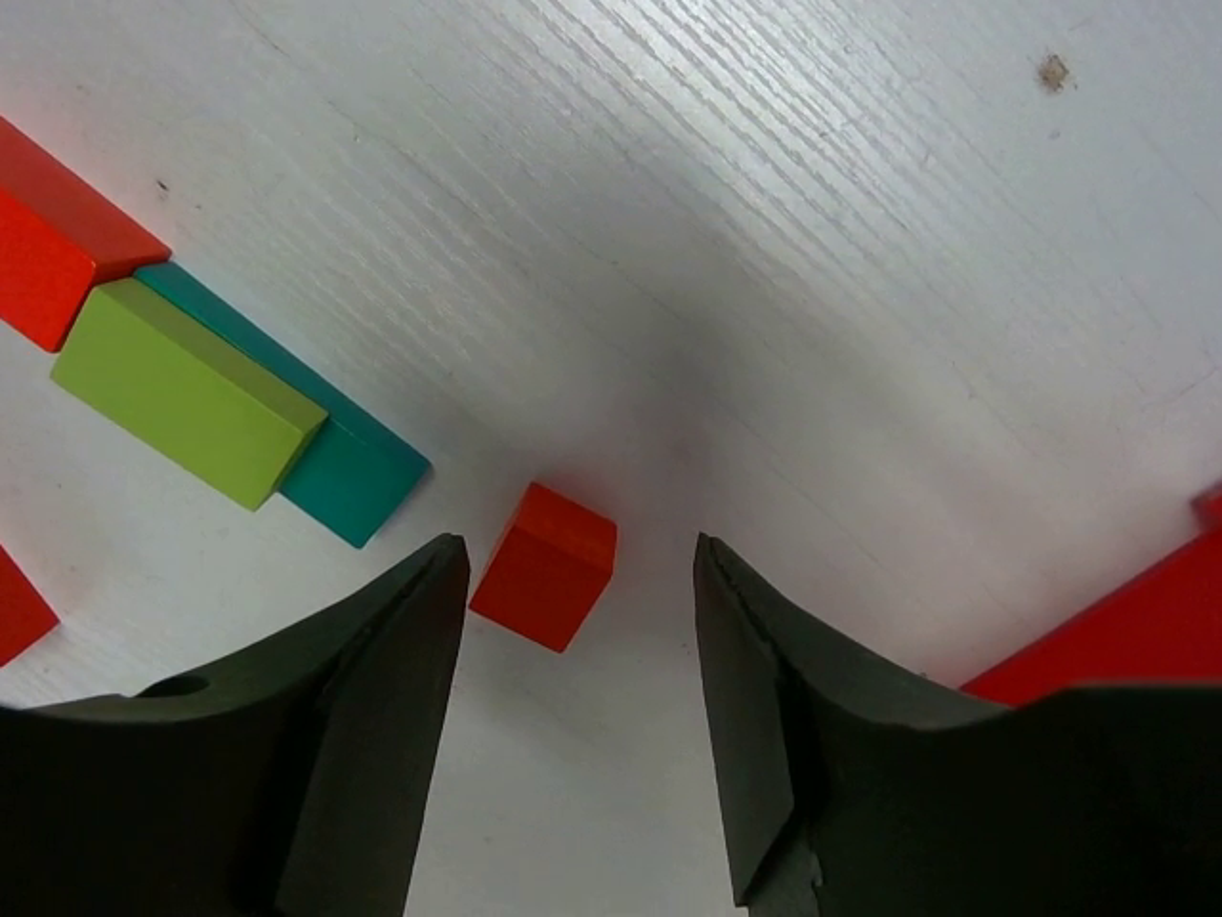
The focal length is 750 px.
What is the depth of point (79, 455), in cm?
19.2
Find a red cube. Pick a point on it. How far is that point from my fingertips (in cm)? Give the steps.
Where the fingertips would meet: pixel (579, 553), depth ≈ 14.9 cm
Red cube: pixel (548, 572), depth ≈ 16.8 cm
Forward = object depth − fingertip depth = 16.8 − 14.9 = 1.9 cm
Right of the fingertips ≈ -0.8 cm
Down from the fingertips ≈ 0.6 cm
Straight-line distance = √(forward² + right² + down²) = √(1.9² + (-0.8)² + 0.6²) = 2.1 cm
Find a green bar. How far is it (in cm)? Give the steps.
Location: (138, 358)
Edges: (78, 319), (293, 463)
Size in the image = √((293 − 78)² + (463 − 319)²) = 259 px
True size ≈ 5.1 cm
Depth = focal length × true size / size in the image = 750 × 5.1 / 259 = 14.8 cm
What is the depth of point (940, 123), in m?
0.150
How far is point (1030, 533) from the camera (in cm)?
18.4
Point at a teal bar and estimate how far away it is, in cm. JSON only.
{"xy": [354, 476], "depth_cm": 17.4}
